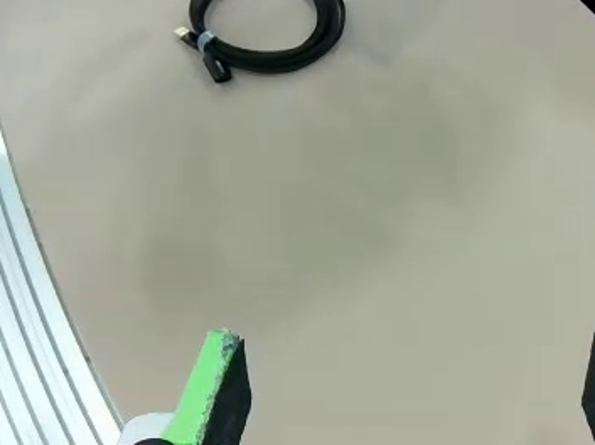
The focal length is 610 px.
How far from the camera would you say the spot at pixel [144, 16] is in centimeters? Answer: 61.6 cm.
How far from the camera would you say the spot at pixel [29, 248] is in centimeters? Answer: 68.4 cm.
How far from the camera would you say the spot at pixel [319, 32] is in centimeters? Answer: 57.1 cm.
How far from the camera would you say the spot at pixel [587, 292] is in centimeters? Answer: 46.1 cm.
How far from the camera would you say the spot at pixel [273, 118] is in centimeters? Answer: 55.0 cm.
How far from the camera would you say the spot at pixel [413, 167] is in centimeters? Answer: 51.9 cm.
